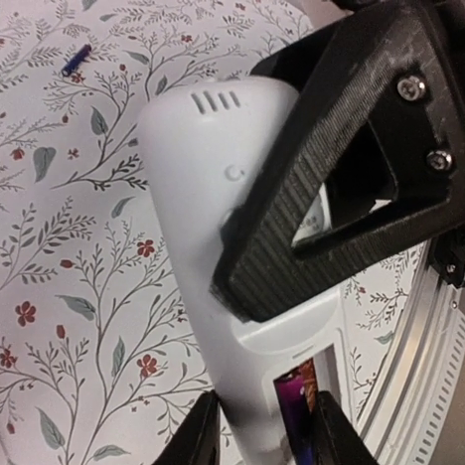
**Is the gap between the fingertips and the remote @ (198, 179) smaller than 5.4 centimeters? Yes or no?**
no

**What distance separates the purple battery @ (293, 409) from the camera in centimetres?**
8.7 centimeters

